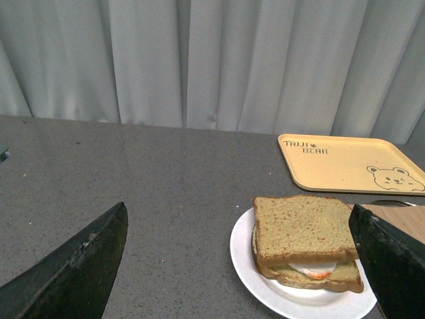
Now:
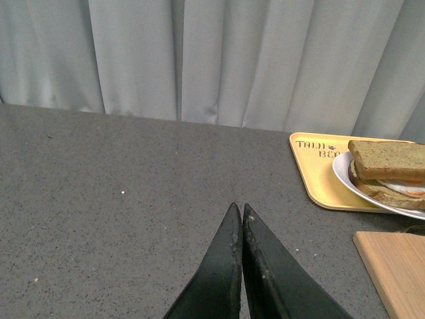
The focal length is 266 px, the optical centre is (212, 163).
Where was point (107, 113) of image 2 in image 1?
[122, 123]
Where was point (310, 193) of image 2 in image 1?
[295, 179]
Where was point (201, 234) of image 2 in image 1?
[210, 210]
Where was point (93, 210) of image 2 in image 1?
[123, 195]
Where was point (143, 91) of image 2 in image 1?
[154, 103]
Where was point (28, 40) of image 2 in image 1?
[58, 64]
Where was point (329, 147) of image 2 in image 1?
[311, 145]
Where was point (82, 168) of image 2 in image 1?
[109, 166]
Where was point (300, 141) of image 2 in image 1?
[287, 141]
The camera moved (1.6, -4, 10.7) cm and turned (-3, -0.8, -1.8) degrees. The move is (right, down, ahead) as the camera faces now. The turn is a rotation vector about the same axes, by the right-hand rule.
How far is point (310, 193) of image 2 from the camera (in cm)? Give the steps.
In image 1: (295, 179)
Lens distortion: small
Without the rotation = (295, 179) rotated by (3, 0.8, 1.8) degrees = (299, 168)
Disparity in y = 168 − 193 = -25 px
Pixels from centre = 168 − 163 = 5 px
Depth = (focal length × move down − pixels from centre × move ahead) / disparity = (266 × (-4) − 5 × 10.7) / (-25) = (-1064 − 53.5) / (-25) = -1117.5 / (-25) = 44.7 cm
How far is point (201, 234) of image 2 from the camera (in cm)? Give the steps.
In image 1: (210, 210)
Lens distortion: small
Without the rotation = (210, 210) rotated by (3, 0.8, 1.8) degrees = (212, 196)
Disparity in y = 196 − 234 = -38 px
Pixels from centre = 196 − 163 = 33 px
Depth = (focal length × move down − pixels from centre × move ahead) / disparity = (266 × (-4) − 33 × 10.7) / (-38) = (-1064 − 353.1) / (-38) = -1417.1 / (-38) = 37.3 cm
